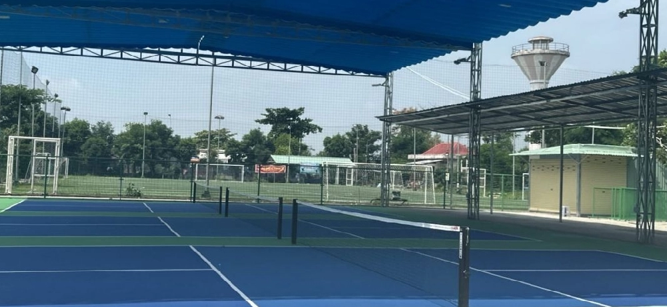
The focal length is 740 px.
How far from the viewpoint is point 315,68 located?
34484 millimetres

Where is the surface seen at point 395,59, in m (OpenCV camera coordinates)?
(2.63, -4.02, 32.03)

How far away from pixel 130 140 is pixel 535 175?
27.3 m

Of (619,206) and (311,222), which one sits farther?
(619,206)

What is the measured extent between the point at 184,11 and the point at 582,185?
22.4 m

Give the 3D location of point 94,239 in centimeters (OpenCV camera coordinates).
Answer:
(-577, 208, 1755)

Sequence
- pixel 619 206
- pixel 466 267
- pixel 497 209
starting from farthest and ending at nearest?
pixel 497 209
pixel 619 206
pixel 466 267

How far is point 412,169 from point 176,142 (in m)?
23.8

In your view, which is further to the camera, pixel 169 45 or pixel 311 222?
pixel 169 45

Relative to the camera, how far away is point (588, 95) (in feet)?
74.8

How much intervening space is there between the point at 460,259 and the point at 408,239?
11.3 metres

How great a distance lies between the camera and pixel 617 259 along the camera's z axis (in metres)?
17.5

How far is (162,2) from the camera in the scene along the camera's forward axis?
23944 millimetres

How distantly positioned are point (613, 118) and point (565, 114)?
5.39ft

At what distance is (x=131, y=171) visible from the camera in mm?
38141

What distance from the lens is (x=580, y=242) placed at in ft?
71.6

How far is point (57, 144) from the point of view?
37.8 m

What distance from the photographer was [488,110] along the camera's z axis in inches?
1111

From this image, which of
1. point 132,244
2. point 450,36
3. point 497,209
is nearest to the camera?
point 132,244

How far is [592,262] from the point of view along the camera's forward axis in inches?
652

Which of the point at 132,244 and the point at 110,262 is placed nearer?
the point at 110,262

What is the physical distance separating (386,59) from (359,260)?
1805 centimetres

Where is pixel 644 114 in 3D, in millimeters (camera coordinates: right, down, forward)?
(8623, -1102, 21481)
